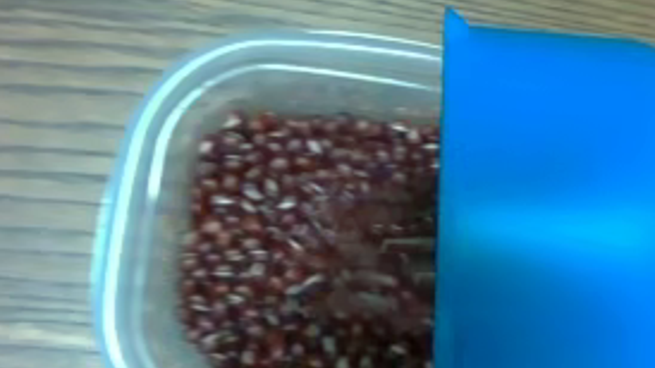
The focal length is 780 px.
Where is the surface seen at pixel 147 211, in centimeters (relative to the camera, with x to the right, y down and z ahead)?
(-4.6, 0.7, 21.6)

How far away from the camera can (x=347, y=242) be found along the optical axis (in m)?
0.250

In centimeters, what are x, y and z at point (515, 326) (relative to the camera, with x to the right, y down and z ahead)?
(2.4, 1.8, 9.5)

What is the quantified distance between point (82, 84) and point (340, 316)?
0.406ft

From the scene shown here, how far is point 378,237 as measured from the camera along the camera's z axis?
250 millimetres

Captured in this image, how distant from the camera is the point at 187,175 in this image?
0.241 metres

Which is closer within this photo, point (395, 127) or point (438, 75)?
point (438, 75)

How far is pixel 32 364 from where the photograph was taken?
0.911ft

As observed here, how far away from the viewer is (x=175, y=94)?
213mm

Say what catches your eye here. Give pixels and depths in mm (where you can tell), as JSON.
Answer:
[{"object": "small blue scoop", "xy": [589, 256], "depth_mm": 95}, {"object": "clear tub", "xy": [158, 364]}]

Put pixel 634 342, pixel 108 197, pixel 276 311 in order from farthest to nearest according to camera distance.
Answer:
pixel 276 311, pixel 108 197, pixel 634 342

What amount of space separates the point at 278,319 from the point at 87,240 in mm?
78

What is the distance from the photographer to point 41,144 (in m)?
0.285

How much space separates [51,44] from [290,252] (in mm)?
116

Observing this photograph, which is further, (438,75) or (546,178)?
(438,75)

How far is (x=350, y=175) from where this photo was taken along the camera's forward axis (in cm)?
25.0

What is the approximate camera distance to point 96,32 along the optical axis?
0.290 metres

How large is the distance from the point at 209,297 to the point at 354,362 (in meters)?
0.049
